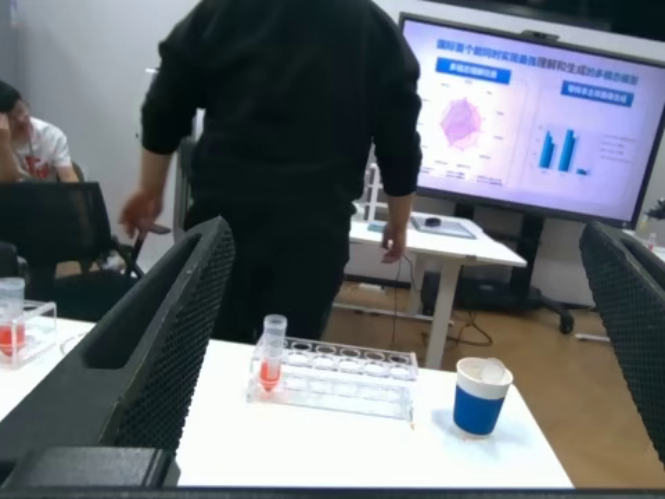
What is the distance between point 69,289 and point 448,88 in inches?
97.83

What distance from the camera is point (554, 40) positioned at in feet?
9.335

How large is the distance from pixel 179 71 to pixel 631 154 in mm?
3093

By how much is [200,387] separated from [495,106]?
2.906 metres

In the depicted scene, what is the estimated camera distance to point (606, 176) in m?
3.007

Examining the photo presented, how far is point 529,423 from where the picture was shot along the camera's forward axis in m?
0.654

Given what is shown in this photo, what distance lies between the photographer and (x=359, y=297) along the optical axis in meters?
3.330

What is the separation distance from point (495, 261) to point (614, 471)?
93.9 centimetres

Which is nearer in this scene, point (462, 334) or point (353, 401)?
point (353, 401)

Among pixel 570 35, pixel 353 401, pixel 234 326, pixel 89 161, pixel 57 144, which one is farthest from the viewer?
pixel 89 161

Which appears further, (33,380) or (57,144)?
(57,144)

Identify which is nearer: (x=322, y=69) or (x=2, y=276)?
(x=322, y=69)

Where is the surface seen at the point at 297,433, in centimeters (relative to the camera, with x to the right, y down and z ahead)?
(-4.5, 24.1, 59.3)

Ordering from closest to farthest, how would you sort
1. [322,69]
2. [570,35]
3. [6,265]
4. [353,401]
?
[353,401], [322,69], [6,265], [570,35]

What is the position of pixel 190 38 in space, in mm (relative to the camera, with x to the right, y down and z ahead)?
(-310, -466, 1024)

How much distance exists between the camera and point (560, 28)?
2.920m

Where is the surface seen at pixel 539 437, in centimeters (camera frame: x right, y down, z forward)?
(30.1, 27.3, 62.2)

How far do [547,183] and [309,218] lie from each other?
2.614 metres

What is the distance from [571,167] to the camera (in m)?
3.022

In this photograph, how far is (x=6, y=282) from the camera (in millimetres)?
671

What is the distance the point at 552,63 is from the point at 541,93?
0.202 meters

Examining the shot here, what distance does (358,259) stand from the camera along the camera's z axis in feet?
12.369

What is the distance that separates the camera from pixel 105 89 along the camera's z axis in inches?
138.98
